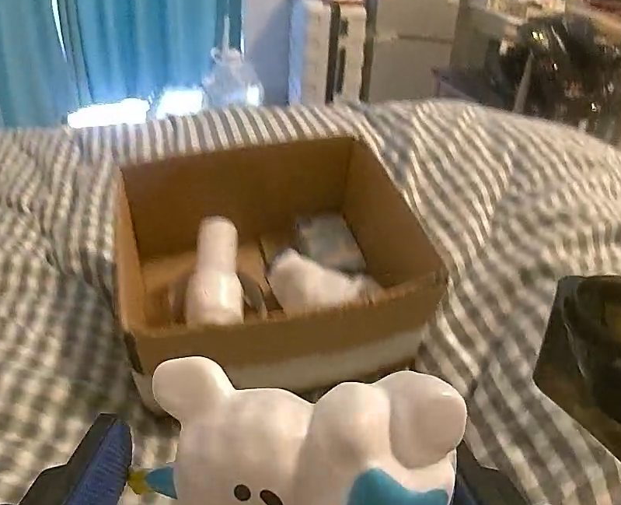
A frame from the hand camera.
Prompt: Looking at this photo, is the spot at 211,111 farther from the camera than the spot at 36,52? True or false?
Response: false

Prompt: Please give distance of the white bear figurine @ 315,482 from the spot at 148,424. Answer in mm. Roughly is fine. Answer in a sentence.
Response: The real-world distance between the white bear figurine @ 315,482 and the spot at 148,424 is approximately 265 mm.

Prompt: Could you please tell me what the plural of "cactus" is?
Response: Cacti or cactuses.

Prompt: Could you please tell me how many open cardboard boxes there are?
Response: There is one open cardboard box.

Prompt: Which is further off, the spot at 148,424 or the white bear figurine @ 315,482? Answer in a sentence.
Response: In terms of distance to the camera, between the spot at 148,424 and the white bear figurine @ 315,482 the larger belongs to the spot at 148,424.

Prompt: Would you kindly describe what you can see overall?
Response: A white figurine with blue markings is in the foreground, close to the gripper. Behind it, an open cardboard box holding a white bottle-shaped object and a few other items rests on black-and-white checked fabric. Blue curtains and some household items are visible in the background.

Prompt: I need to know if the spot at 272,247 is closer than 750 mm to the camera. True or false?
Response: true

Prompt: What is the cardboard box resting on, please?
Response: It is resting on black-and-white checked fabric.

